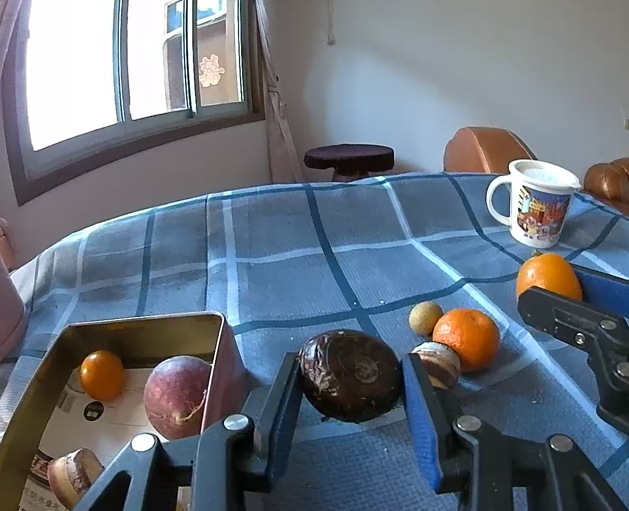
Give the depth of the spot at column 251, row 286 relative to the camera. Report lengths in centimeters. -> 29.6
distance camera the spot at column 243, row 354
Report lengths in centimeters. -> 22.5
i need the depth for the spot at column 237, row 31
Report lengths in centimeters. -> 184.8
What's the depth of the spot at column 557, row 358 in this frame? Report lengths in centimeters. -> 17.6
Depth difference? the spot at column 278, row 170 vs. the spot at column 160, row 181. Report lengths in centimeters. -> 105.3
Depth estimate for the spot at column 432, row 293, please. Report lengths in centimeters. -> 27.3
